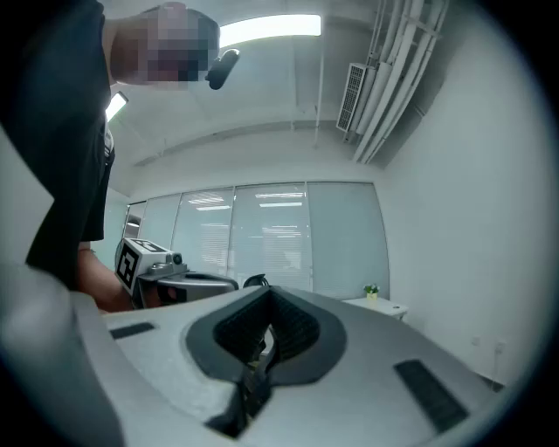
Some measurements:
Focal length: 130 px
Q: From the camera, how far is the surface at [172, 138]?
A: 6.2 feet
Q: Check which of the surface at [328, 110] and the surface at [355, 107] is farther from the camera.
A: the surface at [328, 110]
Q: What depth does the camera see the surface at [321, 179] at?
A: 6.1 feet
